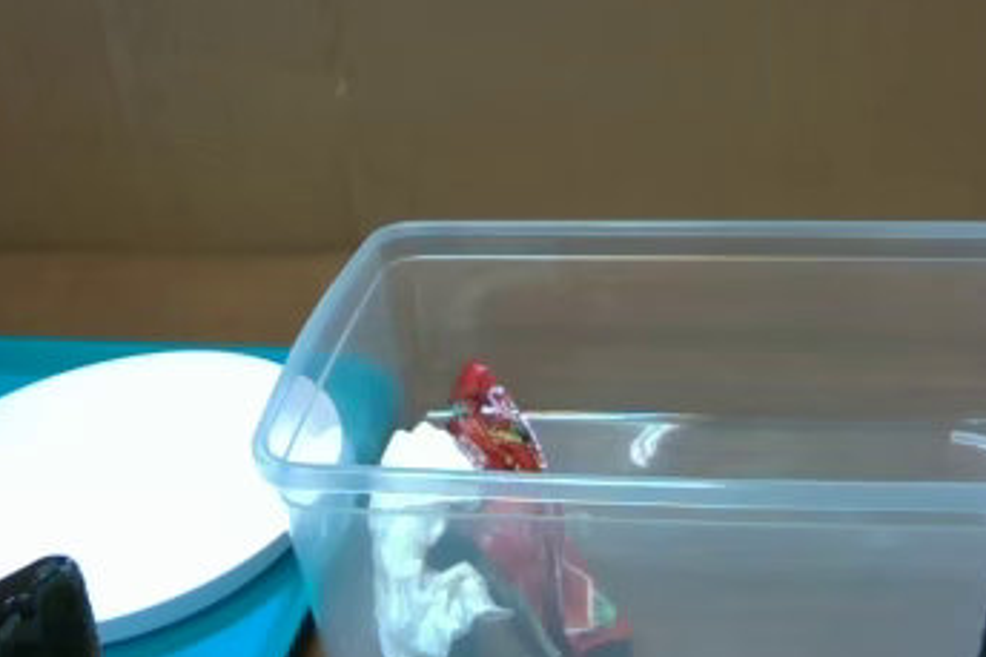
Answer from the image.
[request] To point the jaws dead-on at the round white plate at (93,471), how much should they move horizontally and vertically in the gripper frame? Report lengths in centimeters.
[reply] Left: 19.7 cm, down: 18.1 cm
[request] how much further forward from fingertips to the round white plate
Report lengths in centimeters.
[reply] 26.3 cm
